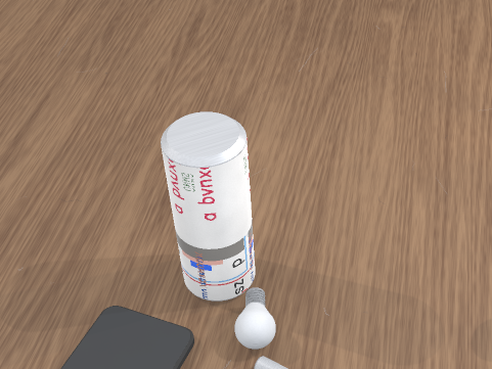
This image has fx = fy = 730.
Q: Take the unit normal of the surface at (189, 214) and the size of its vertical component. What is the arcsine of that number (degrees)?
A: About 0°.
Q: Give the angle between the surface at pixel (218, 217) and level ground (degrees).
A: About 90°.
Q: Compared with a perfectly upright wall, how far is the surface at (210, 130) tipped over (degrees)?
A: About 90°.
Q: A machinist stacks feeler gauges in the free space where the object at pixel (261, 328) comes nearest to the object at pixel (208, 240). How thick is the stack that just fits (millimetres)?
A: About 9 mm.
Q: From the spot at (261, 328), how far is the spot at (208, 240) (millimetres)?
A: About 68 mm.
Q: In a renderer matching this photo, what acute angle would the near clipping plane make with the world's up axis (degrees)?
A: About 41°.
